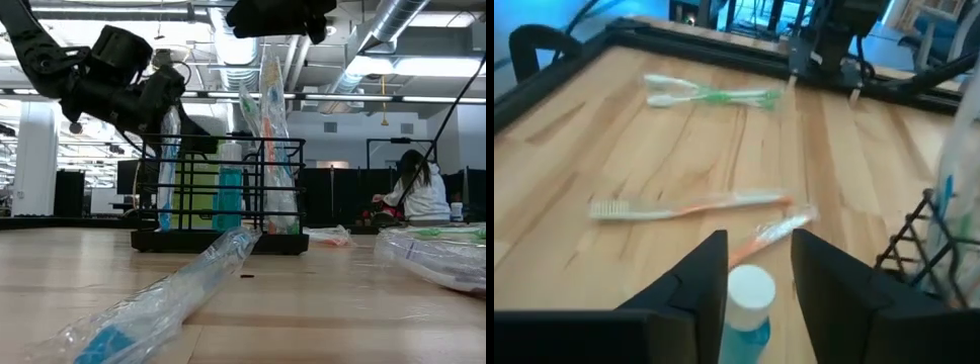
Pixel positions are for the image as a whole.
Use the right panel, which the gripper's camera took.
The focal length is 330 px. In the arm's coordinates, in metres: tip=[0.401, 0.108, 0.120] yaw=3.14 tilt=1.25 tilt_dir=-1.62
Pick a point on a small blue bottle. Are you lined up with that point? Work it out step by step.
Small blue bottle: at (749, 302)
Going straight down, the gripper lands at: (742, 314)
Offset right in the picture ≈ 0.002 m
Offset up in the picture ≈ 0.004 m
Picture right, in the arm's axes = (cos(yaw), sin(yaw)) = (cos(3.14), sin(3.14)) = (-1.000, 0.002)
Picture up, in the arm's axes = (-sin(yaw), cos(yaw)) = (-0.002, -1.000)
Move = offset right × picture right + offset up × picture up = 0.002 × (-1.000, 0.002) + 0.004 × (-0.002, -1.000) = (-0.002, -0.004) m
Target = tip + move = (0.401, 0.108) + (-0.002, -0.004) = (0.399, 0.104) m
Distance to move = √((-0.002)² + (-0.004)²) = 0.004 m
Lined up (within 0.02 m)? 0.004 < 0.02, so yes
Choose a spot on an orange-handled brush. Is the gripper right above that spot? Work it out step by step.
Orange-handled brush: at (685, 207)
Going straight down, the gripper lands at: (742, 314)
Offset right in the picture ≈ -0.036 m
Offset up in the picture ≈ 0.144 m
Picture right, in the arm's axes = (cos(yaw), sin(yaw)) = (cos(3.14), sin(3.14)) = (-1.000, 0.002)
Picture up, in the arm's axes = (-sin(yaw), cos(yaw)) = (-0.002, -1.000)
Move = offset right × picture right + offset up × picture up = -0.036 × (-1.000, 0.002) + 0.144 × (-0.002, -1.000) = (0.036, -0.144) m
Target = tip + move = (0.401, 0.108) + (0.036, -0.144) = (0.437, -0.036) m
Distance to move = √(0.036² + (-0.144)²) = 0.148 m
Lined up (within 0.02 m)? 0.148 ≥ 0.02, so no
